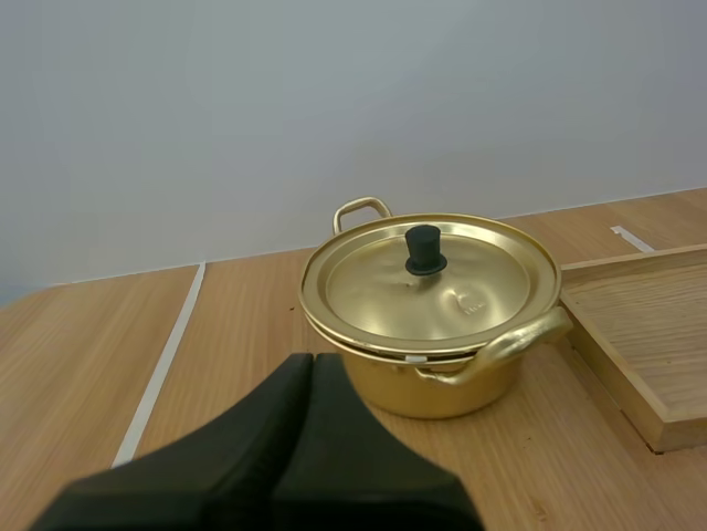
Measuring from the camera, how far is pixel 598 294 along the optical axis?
34.5 centimetres

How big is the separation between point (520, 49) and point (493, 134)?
83 mm

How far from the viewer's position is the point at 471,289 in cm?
26.4

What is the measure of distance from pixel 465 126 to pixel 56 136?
40.7 cm

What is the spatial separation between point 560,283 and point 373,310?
11.5 centimetres

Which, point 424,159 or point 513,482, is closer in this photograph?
point 513,482

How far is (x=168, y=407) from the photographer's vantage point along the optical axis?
0.31 m

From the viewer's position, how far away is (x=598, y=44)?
1.365 feet

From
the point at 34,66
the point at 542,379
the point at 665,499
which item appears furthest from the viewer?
the point at 34,66

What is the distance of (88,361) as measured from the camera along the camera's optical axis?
0.37 metres

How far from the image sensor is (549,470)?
0.768ft

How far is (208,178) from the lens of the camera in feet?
1.48

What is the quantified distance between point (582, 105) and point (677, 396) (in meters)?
0.31

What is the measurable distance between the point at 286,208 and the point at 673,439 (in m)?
0.38

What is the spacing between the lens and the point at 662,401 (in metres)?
0.25

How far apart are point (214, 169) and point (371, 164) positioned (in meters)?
0.16

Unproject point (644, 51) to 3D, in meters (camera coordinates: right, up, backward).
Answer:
(0.282, 0.210, -0.423)

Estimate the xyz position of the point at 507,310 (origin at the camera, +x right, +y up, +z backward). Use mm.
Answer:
(85, -27, -247)

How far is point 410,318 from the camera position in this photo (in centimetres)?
25.0

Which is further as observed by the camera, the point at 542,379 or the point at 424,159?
the point at 424,159

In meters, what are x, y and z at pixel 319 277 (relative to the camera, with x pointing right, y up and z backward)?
(-0.029, -0.010, -0.301)

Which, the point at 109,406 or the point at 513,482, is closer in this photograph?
the point at 513,482

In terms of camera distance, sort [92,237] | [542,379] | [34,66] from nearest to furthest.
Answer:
1. [542,379]
2. [34,66]
3. [92,237]
